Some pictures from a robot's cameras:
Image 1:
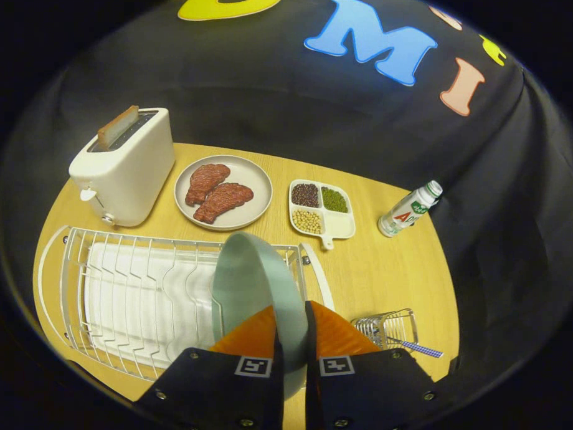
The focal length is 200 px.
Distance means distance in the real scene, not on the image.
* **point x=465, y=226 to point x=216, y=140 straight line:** 1096 mm.
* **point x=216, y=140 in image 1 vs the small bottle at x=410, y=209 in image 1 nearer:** The small bottle at x=410, y=209 in image 1.
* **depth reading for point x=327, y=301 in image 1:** 212 mm.
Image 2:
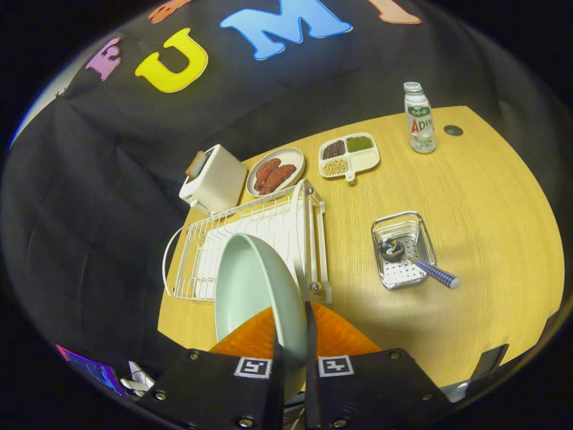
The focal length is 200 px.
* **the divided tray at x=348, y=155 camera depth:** 484 mm.
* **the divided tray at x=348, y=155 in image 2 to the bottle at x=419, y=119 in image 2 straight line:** 214 mm.
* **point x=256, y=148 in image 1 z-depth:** 621 mm.
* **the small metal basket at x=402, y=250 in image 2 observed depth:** 270 mm.
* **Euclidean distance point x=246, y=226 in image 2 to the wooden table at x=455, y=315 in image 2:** 510 mm.
